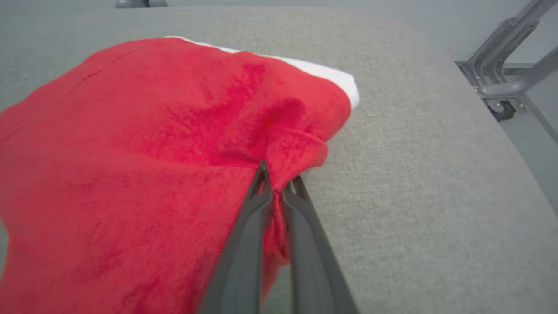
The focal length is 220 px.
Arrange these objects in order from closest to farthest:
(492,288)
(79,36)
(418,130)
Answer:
1. (492,288)
2. (418,130)
3. (79,36)

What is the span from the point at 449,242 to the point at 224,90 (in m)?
0.165

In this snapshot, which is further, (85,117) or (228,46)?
(228,46)

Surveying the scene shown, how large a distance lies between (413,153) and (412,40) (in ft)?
0.540

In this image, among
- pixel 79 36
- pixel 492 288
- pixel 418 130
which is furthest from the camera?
pixel 79 36

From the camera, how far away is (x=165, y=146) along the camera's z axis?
0.122 metres

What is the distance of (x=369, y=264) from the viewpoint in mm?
118

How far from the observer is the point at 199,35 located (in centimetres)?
21.4

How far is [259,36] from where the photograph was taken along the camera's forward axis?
0.218 meters

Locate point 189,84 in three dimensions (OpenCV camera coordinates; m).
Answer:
(-0.056, -0.045, 0.134)

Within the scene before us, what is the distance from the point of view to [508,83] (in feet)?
1.787

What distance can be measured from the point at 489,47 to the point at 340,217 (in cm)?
81.1

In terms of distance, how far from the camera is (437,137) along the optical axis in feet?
0.549

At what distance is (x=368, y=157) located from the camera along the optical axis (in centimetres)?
15.2

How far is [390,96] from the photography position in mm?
186

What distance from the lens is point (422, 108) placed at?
0.182 meters

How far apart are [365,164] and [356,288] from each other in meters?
0.077

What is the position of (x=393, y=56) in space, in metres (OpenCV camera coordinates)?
(0.120, -0.103, 0.219)

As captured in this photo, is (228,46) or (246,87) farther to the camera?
(228,46)

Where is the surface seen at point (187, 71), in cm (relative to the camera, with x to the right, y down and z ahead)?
(-5.9, -5.4, 13.9)

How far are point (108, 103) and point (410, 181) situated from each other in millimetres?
203

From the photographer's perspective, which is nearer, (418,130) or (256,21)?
(418,130)

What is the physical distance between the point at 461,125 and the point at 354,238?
0.143 meters
